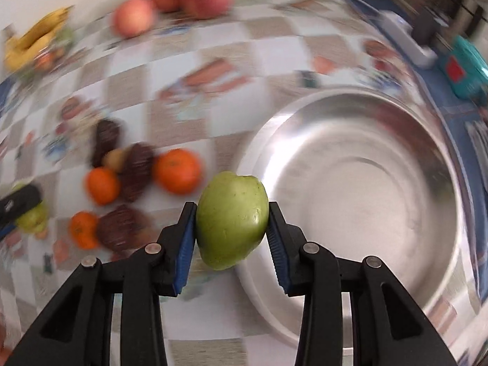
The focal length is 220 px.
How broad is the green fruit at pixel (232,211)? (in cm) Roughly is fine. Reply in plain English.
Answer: The physical width of the green fruit at pixel (232,211) comes out to 4 cm.
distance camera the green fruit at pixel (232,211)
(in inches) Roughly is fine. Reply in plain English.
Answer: The depth of the green fruit at pixel (232,211) is 4 in.
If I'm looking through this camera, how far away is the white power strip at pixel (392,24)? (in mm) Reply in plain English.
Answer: In camera coordinates, the white power strip at pixel (392,24) has a depth of 238 mm.
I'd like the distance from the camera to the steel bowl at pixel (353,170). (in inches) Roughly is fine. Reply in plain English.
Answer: Seen from the camera, the steel bowl at pixel (353,170) lies at a depth of 7 in.
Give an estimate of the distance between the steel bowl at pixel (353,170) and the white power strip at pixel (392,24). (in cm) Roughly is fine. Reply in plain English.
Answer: Going straight from the steel bowl at pixel (353,170) to the white power strip at pixel (392,24) covers 29 cm.
